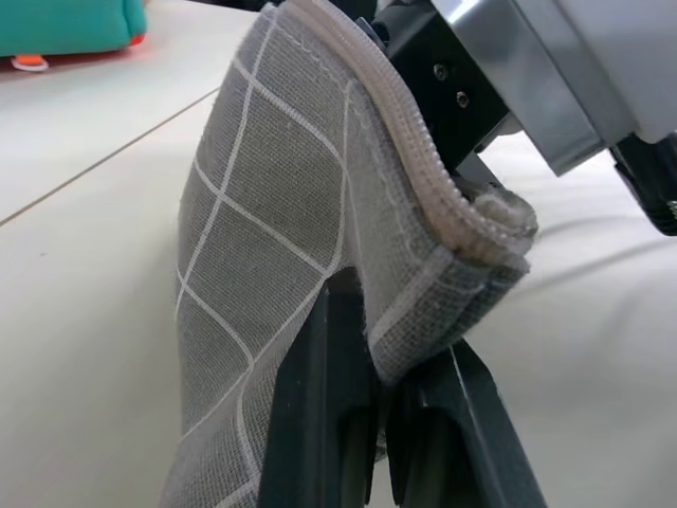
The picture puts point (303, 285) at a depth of 103 millimetres.
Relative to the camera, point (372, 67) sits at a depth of 72 millimetres.
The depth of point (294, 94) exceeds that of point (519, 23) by 26 millimetres.
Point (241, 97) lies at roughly 110 millimetres from the camera.
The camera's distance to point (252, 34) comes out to 108 millimetres.
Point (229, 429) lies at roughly 88 millimetres from the camera.
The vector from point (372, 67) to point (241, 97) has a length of 50 millimetres.
